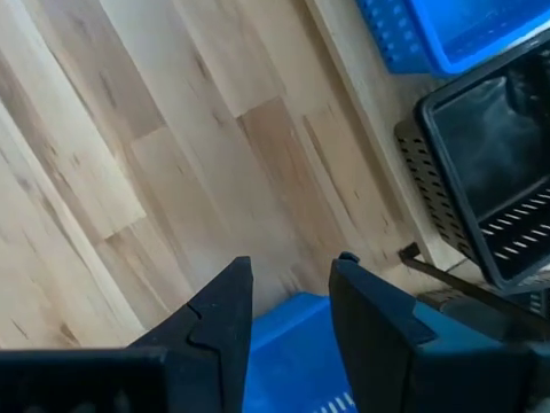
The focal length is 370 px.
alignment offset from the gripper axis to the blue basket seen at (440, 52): right 7.6 cm / up 6.3 cm
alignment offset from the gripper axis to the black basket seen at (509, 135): right 16.7 cm / up 1.2 cm
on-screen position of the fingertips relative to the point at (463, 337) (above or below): above
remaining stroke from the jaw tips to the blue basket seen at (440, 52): 9.5 cm
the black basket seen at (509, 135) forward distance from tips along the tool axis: 16.6 cm
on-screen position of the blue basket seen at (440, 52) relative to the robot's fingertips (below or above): above
